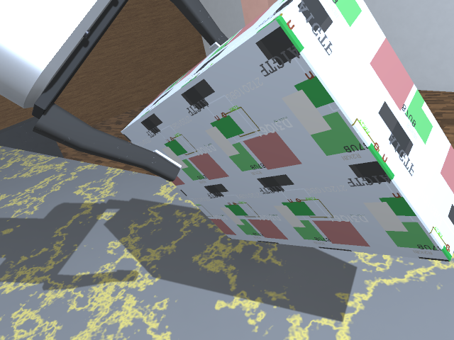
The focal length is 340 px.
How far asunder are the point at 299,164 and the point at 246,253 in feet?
0.67

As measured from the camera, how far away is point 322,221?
238mm

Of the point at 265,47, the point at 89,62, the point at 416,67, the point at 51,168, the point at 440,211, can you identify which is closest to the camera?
the point at 265,47

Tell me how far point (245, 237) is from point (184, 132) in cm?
14.5

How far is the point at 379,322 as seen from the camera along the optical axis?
10.89 inches

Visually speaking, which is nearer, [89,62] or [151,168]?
[151,168]

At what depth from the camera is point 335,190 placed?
20.3cm

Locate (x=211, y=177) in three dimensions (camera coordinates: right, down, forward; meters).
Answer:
(-0.013, 0.006, 0.287)

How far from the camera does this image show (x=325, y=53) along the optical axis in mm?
153

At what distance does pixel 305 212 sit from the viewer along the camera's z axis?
24.2cm

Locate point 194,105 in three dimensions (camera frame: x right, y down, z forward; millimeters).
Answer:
(-21, -42, 220)

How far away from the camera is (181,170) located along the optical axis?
1.028ft

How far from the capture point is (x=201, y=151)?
0.860ft

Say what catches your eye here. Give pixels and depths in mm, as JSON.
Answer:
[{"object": "box", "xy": [308, 137], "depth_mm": 181}]

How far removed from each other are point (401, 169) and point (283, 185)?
3.03 inches

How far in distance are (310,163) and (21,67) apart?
0.523ft

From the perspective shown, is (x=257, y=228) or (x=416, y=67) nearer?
(x=257, y=228)

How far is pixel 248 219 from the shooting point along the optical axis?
1.019 feet
